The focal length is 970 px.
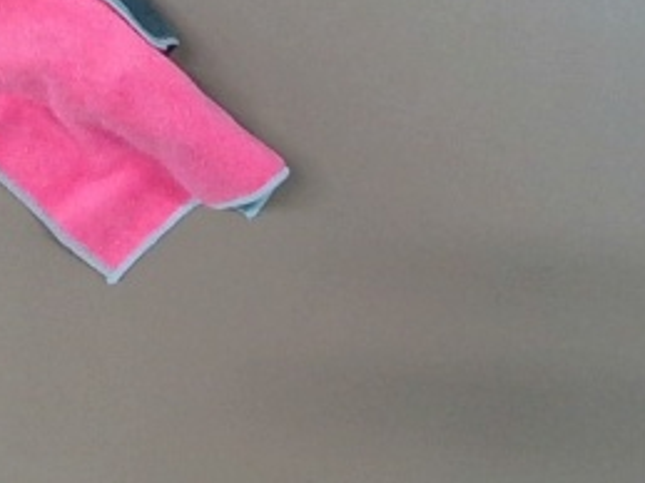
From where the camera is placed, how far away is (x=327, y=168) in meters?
0.593

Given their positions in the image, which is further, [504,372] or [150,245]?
[504,372]

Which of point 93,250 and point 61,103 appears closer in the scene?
point 61,103

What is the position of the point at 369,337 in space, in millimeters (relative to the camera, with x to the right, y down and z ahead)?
(28, 61, 626)

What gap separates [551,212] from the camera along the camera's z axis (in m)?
0.622

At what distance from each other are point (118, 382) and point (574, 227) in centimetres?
30.4

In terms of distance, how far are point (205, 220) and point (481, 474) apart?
0.255 metres

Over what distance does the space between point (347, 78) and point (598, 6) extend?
0.156 meters

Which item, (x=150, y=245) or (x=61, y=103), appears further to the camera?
(x=150, y=245)

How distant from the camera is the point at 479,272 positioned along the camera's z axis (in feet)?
2.051

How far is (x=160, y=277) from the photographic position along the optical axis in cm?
59.6

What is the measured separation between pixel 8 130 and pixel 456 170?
0.274 meters

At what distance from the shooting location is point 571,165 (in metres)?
0.615

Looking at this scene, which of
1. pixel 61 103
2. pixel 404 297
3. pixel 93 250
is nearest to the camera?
pixel 61 103

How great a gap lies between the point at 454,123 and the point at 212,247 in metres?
0.166

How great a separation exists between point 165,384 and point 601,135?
12.34 inches

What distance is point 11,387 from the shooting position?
60.0 centimetres

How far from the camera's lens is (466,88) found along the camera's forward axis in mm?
593

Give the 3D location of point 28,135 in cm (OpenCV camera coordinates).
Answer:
(-17.6, -6.4, 56.1)

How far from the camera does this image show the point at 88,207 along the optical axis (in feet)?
1.893

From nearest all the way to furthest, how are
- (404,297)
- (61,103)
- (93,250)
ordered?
(61,103), (93,250), (404,297)

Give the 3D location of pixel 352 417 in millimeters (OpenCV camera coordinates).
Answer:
(18, 114, 639)

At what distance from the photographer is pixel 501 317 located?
63.5 centimetres
